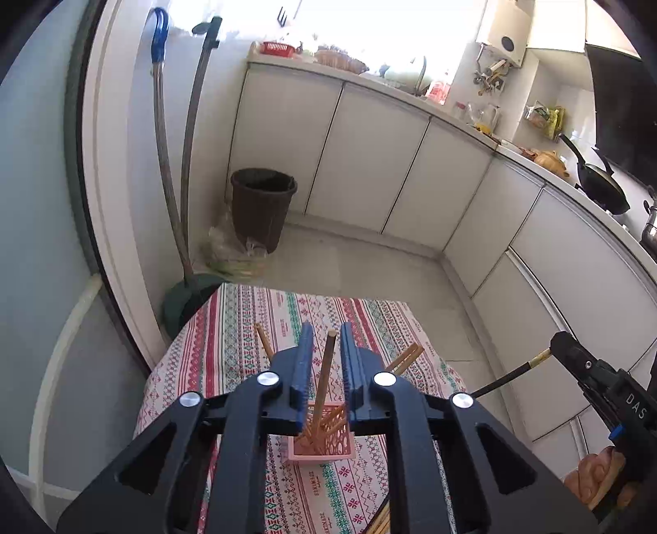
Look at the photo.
How far from the camera would you say the spot at pixel (322, 446) is?

roughly 26.5 centimetres

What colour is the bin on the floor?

The bin is dark brown.

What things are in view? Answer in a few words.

Gripper, patterned tablecloth, basket, wooden sticks, bin, mops, cabinets, pan

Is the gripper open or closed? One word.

Open

Guess how far the striped tablecloth at pixel (242, 337) is from the lens.

roughly 41.9 centimetres

What distance separates the spot at (439, 142) from the camera?

roughly 96.3 centimetres

